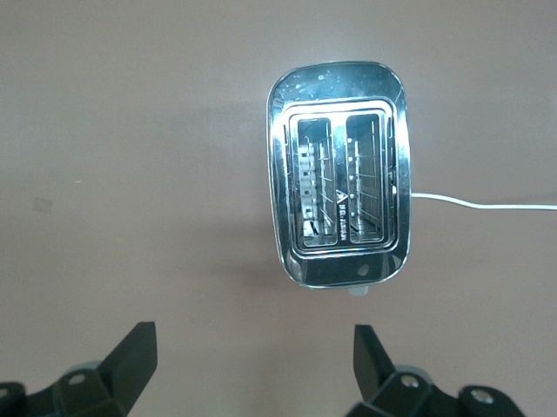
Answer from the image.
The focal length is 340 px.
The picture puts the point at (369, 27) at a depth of 52 centimetres.
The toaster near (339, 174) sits 37 centimetres from the camera.
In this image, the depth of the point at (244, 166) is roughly 55 centimetres.
